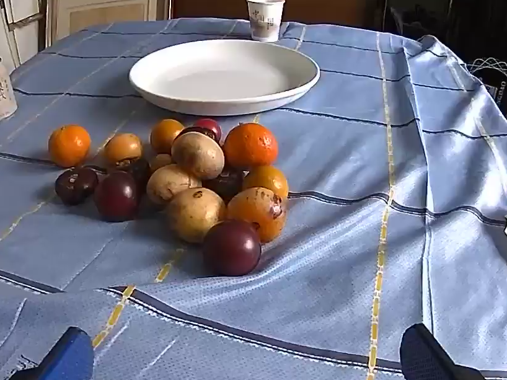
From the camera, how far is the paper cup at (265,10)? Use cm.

63.6 centimeters

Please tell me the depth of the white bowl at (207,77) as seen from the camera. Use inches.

20.7 inches

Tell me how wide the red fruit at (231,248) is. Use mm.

39 millimeters

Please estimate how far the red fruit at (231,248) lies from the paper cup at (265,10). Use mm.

566 millimeters

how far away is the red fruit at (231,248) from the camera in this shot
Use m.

0.250 meters

